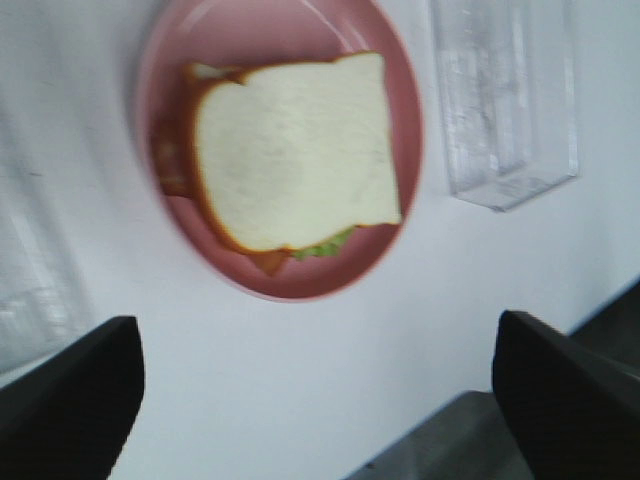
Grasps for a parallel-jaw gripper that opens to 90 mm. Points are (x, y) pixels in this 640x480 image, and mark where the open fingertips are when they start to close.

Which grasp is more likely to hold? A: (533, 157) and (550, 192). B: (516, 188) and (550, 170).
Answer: A

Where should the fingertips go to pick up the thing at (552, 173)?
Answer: [[528, 152], [540, 203]]

